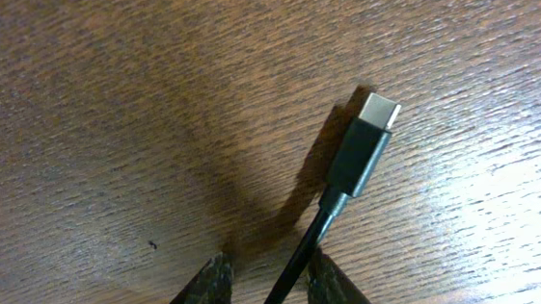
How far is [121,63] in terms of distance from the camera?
81 millimetres

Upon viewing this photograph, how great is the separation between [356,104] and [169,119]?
0.050 metres

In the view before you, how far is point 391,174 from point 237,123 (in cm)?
4.5

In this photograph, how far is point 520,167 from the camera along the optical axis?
0.086m

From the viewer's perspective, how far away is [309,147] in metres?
0.087

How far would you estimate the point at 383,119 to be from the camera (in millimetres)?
83

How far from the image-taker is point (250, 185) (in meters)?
0.091

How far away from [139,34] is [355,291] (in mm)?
80

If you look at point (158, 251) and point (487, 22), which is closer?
point (487, 22)

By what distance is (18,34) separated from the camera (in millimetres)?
80

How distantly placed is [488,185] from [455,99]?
0.028 meters

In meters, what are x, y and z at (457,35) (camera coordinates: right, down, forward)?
(0.046, -0.029, 0.076)

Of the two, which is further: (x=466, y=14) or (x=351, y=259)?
(x=351, y=259)

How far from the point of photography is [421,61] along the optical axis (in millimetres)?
78

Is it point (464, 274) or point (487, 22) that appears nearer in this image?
point (487, 22)

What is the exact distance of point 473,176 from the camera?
87 mm

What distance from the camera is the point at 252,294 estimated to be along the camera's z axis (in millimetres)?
104

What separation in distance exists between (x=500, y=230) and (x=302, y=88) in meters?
0.074

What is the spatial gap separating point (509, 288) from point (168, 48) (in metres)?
0.126

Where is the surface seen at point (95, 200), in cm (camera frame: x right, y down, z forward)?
(-5.3, 1.5, 9.4)

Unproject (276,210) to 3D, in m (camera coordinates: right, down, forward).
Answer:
(0.002, 0.017, 0.093)
